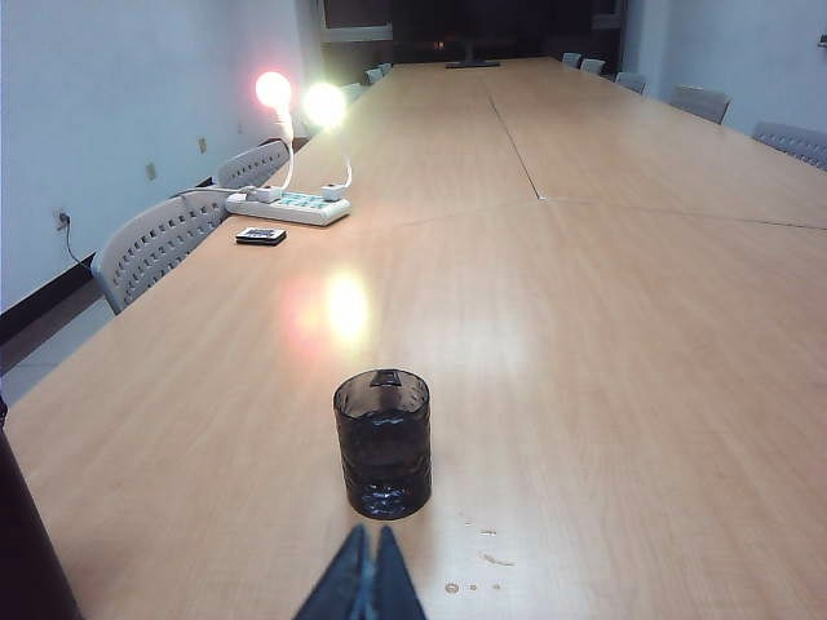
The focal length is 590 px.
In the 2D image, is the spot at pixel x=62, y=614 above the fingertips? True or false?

false

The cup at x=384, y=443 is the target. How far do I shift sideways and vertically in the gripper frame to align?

left 2.4 centimeters, then down 23.9 centimeters

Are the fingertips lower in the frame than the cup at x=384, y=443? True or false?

true

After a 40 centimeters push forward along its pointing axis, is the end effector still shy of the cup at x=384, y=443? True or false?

false

